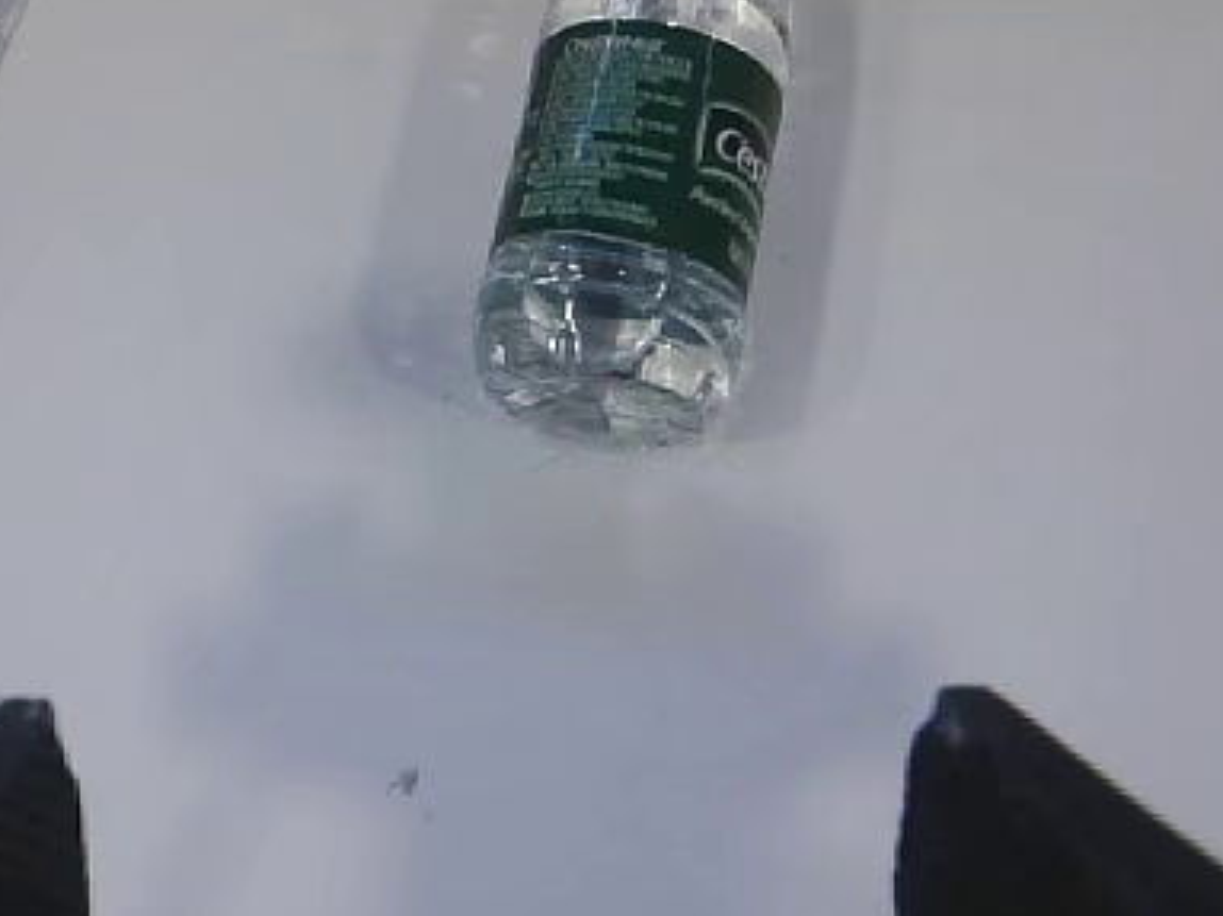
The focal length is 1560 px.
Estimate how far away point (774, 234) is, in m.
0.391
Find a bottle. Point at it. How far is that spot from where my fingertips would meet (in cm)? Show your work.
Where the fingertips would meet: pixel (479, 742), depth: about 12.1 cm
Bottle: pixel (633, 202), depth: about 33.5 cm
Forward = object depth - fingertip depth = 33.5 - 12.1 = 21.4 cm
Right of the fingertips: about 3.1 cm
Down from the fingertips: about -7.1 cm
Distance = sqrt(forward^2 + right^2 + down^2) = sqrt(21.4^2 + 3.1^2 + (-7.1)^2) = 22.8 cm
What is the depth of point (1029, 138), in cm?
38.9
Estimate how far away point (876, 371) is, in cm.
37.5
